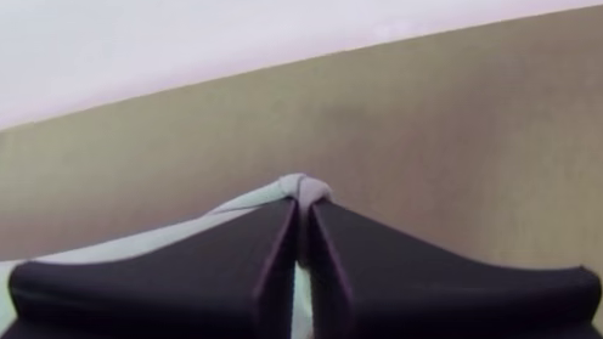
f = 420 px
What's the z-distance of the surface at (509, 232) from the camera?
It's 15.6 cm away.
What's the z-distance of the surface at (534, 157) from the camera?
It's 16.3 cm away.
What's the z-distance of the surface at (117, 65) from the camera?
It's 25.5 cm away.
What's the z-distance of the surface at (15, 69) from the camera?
It's 25.4 cm away.
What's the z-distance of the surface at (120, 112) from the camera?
It's 25.0 cm away.
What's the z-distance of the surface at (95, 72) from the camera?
It's 26.0 cm away.
